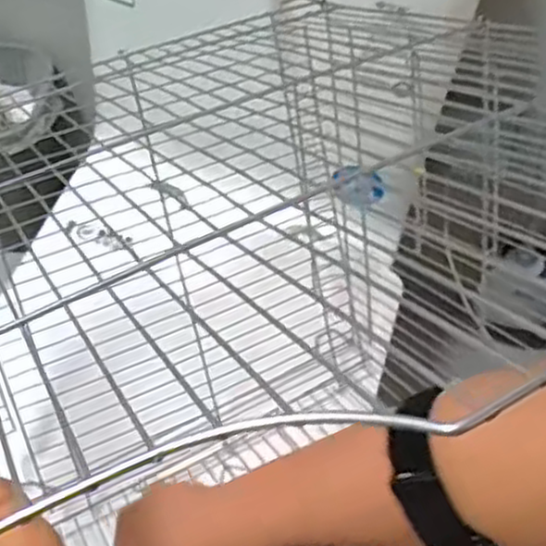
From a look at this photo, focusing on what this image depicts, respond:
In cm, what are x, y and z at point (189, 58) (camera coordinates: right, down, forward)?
(-7.1, -18.1, 60.7)

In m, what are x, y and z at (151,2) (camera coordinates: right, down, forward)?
(-0.112, -0.249, 0.657)

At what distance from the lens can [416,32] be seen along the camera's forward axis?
53.5 centimetres

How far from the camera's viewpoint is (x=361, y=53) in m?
0.549

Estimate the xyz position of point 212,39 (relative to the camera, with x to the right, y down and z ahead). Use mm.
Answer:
(-51, -199, 611)

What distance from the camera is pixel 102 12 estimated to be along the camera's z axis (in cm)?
68.1

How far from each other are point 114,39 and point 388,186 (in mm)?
308

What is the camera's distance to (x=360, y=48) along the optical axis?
0.546m

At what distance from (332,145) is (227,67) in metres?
0.111

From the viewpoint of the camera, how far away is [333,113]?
58.2 centimetres

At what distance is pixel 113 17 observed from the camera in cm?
67.9

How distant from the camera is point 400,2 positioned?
58.2 cm

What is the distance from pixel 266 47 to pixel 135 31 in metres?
0.170

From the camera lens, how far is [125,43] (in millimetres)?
696

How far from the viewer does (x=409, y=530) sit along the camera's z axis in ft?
1.056
